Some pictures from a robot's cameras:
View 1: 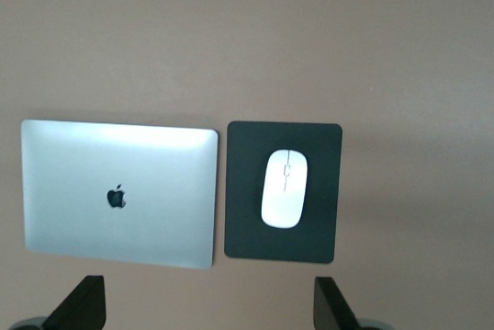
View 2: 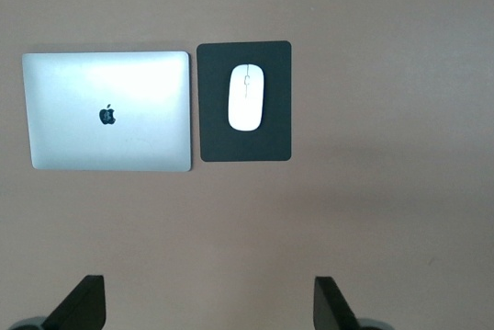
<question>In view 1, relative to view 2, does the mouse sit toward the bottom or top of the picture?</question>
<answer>Bottom.</answer>
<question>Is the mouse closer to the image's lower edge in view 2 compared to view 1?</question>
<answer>No.</answer>
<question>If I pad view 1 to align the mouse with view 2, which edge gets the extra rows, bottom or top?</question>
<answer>Bottom.</answer>
